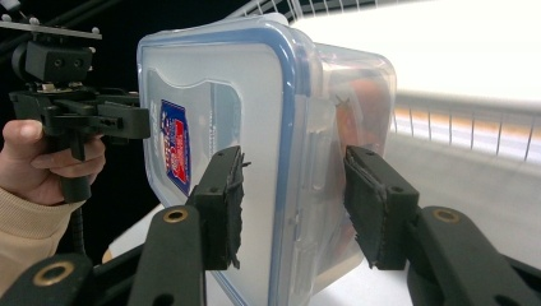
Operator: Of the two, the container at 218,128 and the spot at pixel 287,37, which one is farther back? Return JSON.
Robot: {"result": "container at 218,128"}
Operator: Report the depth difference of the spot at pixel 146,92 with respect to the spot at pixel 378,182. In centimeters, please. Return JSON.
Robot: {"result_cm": 16.7}
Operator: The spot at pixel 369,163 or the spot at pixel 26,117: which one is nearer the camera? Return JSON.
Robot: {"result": "spot at pixel 369,163"}
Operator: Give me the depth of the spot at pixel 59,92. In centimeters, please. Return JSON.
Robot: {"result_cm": 24.4}
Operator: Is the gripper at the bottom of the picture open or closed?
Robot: The gripper is open, with its two jaws apart.
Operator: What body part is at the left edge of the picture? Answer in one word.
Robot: Hand
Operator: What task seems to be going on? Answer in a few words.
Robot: Gripping a plastic container
